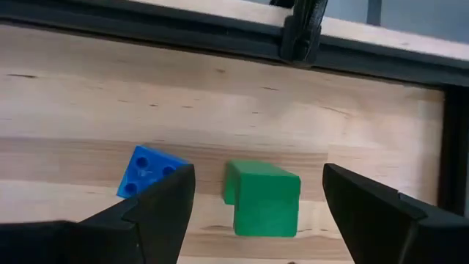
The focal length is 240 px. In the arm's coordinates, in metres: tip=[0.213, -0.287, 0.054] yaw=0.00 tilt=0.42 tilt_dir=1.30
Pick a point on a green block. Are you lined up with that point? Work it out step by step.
Green block: at (261, 197)
Spot straight below the gripper: (260, 172)
Gap right in the picture: about 0.001 m
Gap up in the picture: about -0.012 m
Picture right, in the arm's axes = (cos(yaw), sin(yaw)) = (cos(0.00), sin(0.00)) = (1.000, 0.000)
Picture up, in the arm's axes = (-sin(yaw), cos(yaw)) = (0.000, 1.000)
Move = gap right * picture right + gap up * picture up = 0.001 * (1.000, 0.000) + (-0.012) * (0.000, 1.000) = (0.001, -0.012) m
New position = tip + move = (0.213, -0.287) + (0.001, -0.012) = (0.214, -0.299) m
Distance to move = sqrt(0.001^2 + (-0.012)^2) = 0.012 m
Lined up (within 0.02 m)? 0.012 < 0.02, so yes
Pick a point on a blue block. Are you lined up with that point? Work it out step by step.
Blue block: at (146, 171)
Spot straight below the gripper: (260, 172)
Gap right in the picture: about -0.061 m
Gap up in the picture: about -0.003 m
Picture right, in the arm's axes = (cos(yaw), sin(yaw)) = (cos(0.00), sin(0.00)) = (1.000, 0.000)
Picture up, in the arm's axes = (-sin(yaw), cos(yaw)) = (0.000, 1.000)
Move = gap right * picture right + gap up * picture up = -0.061 * (1.000, 0.000) + (-0.003) * (0.000, 1.000) = (-0.061, -0.003) m
New position = tip + move = (0.213, -0.287) + (-0.061, -0.003) = (0.152, -0.290) m
Distance to move = sqrt((-0.061)^2 + (-0.003)^2) = 0.061 m
Lined up (within 0.02 m)? 0.061 >= 0.02, so no
